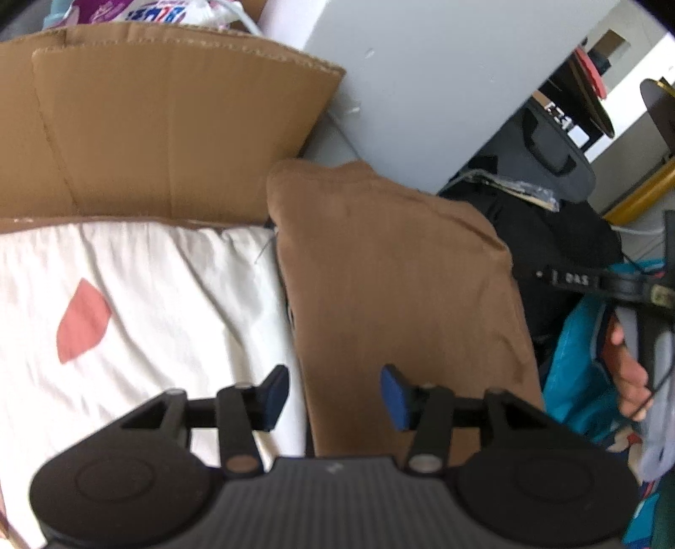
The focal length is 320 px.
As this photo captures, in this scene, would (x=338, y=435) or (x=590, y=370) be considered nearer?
(x=338, y=435)

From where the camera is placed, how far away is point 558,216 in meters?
0.424

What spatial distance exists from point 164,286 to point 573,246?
1.806ft

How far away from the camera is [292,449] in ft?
0.773

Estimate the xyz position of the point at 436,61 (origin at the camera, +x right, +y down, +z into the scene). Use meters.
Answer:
(0.086, -0.200, 0.197)

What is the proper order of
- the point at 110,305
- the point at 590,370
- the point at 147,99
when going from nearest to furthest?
1. the point at 147,99
2. the point at 110,305
3. the point at 590,370

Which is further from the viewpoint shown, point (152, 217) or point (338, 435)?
point (152, 217)

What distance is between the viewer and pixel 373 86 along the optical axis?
8.55 inches

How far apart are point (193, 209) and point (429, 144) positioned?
9.89 inches

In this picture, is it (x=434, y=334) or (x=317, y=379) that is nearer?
(x=317, y=379)

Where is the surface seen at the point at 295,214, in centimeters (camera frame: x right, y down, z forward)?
(-2.6, -5.7, 20.6)

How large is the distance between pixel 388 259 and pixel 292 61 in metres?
0.147

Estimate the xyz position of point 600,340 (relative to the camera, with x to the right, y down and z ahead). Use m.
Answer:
(0.286, 0.043, 0.243)

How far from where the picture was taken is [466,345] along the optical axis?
0.734ft

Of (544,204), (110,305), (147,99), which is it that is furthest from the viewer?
(544,204)

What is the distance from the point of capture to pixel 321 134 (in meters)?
0.248

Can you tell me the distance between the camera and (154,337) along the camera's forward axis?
228mm

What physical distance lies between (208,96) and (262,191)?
12.3 centimetres

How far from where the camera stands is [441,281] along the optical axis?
23.1 centimetres

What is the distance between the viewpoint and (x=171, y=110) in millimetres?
173

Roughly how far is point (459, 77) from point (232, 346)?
31.0 centimetres

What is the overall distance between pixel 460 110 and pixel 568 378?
0.312m

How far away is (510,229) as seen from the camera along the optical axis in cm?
39.2
